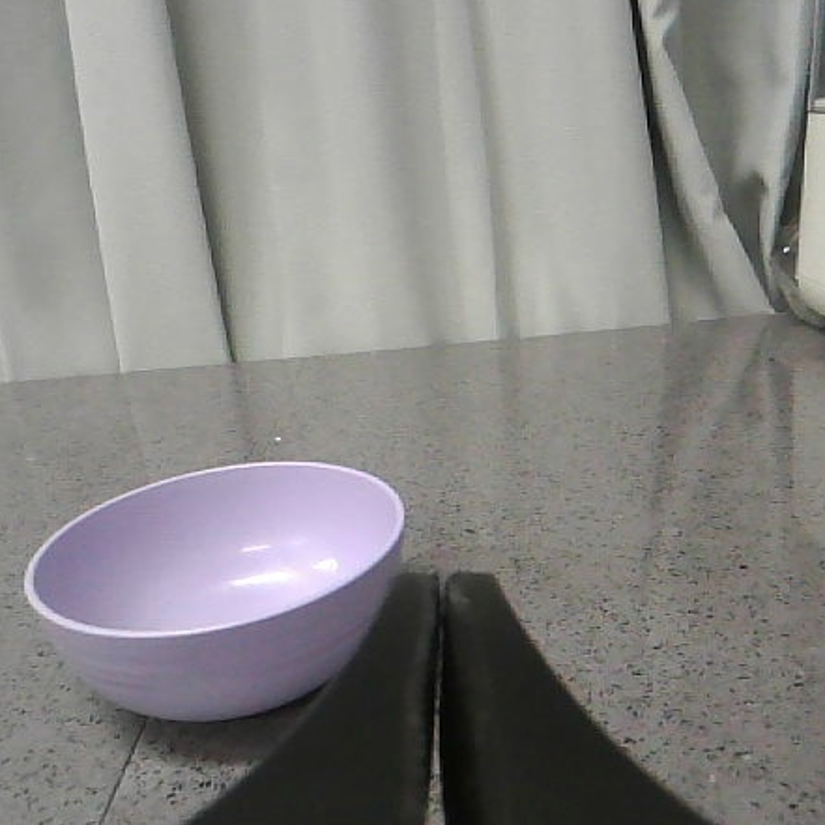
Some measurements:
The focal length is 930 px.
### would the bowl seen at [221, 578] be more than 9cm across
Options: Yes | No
Yes

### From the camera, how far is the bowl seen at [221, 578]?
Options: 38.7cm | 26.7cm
38.7cm

